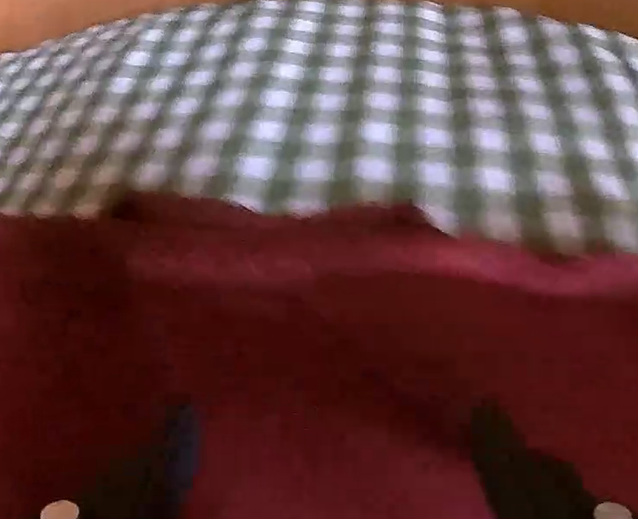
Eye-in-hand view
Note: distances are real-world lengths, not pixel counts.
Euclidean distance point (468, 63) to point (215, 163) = 17.6 cm
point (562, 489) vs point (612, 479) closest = Point (562, 489)
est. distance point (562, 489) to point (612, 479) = 7.3 cm
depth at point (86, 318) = 17.8 cm
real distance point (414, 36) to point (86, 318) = 28.0 cm
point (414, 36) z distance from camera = 34.1 cm
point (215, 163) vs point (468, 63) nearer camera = Point (215, 163)
